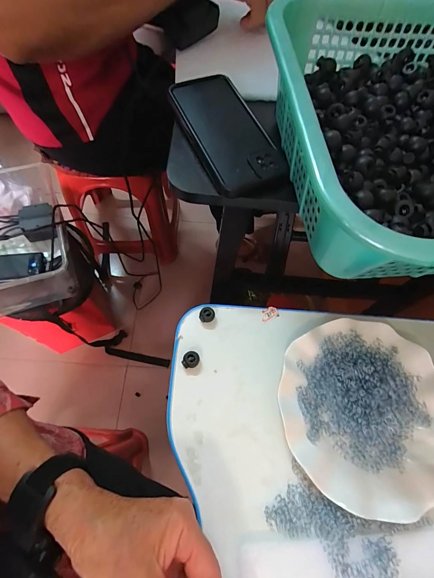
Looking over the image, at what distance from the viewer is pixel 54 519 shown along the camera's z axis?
0.214m

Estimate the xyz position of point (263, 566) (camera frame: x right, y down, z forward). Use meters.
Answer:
(0.040, 0.241, 0.249)

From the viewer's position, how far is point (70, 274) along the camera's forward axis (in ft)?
2.214

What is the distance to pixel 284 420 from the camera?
28.5 centimetres

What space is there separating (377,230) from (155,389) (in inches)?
34.52

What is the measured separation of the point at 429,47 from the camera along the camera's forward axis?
0.326 metres

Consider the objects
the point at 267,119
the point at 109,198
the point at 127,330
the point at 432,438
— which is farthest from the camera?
the point at 109,198

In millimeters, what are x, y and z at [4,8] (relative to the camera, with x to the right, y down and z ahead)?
(-210, -278, 284)

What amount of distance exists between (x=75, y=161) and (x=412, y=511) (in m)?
0.819

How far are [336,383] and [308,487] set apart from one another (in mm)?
103

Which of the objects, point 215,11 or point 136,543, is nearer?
point 136,543

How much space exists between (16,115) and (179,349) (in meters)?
0.581

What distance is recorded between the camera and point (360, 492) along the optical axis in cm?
26.9

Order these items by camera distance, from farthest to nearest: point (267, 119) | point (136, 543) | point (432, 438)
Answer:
point (267, 119) > point (432, 438) > point (136, 543)

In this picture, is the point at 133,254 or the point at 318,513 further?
the point at 133,254

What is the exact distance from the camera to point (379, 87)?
301mm

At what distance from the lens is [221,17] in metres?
0.389

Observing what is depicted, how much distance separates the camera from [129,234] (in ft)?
4.091

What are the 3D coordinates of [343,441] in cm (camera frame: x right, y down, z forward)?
(12.9, 15.5, 29.3)

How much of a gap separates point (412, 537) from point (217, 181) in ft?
1.243

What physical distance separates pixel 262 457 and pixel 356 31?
45.0 centimetres

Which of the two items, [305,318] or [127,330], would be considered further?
[127,330]

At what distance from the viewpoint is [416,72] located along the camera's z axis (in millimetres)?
315
